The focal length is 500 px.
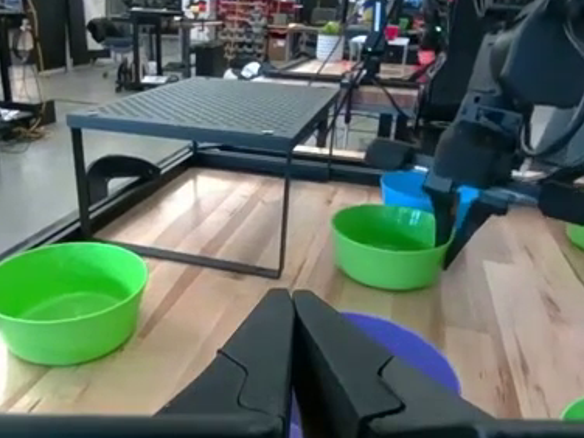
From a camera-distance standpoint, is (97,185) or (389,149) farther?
(97,185)

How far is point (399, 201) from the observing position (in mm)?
573

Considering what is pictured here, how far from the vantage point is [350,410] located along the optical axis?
0.214 ft

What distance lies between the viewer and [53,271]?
40.1 cm

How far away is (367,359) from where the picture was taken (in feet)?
0.242

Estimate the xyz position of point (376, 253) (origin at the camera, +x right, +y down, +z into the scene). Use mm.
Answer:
(74, 31, 452)

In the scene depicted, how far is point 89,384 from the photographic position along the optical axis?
1.055 feet

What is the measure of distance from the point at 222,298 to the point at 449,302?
8.00 inches

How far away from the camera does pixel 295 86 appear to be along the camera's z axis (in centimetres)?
69.3

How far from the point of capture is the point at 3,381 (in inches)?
12.38

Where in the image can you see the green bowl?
(389, 246)

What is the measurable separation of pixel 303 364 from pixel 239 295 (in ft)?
1.183

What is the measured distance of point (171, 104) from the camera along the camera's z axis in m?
0.530

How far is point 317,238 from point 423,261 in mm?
147

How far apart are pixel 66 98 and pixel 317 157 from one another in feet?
11.204

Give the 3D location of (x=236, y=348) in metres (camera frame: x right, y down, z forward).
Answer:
(-0.008, 0.020, 0.075)

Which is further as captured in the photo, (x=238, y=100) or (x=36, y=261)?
(x=238, y=100)

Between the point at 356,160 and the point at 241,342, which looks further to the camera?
the point at 356,160
